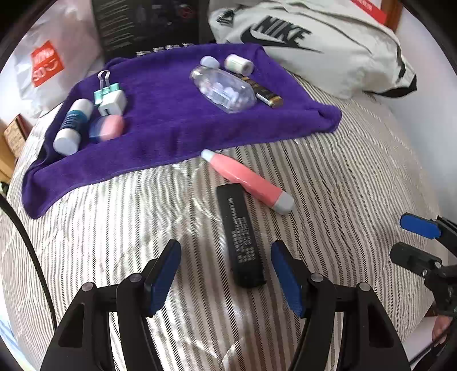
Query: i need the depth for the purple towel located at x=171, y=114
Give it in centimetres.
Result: 17.3 cm
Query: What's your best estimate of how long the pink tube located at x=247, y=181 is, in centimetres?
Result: 9.0 cm
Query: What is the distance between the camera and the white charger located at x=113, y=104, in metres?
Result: 0.151 m
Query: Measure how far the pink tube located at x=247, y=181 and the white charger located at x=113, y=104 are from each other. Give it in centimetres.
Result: 17.8 cm
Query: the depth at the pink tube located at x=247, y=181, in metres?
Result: 0.138 m
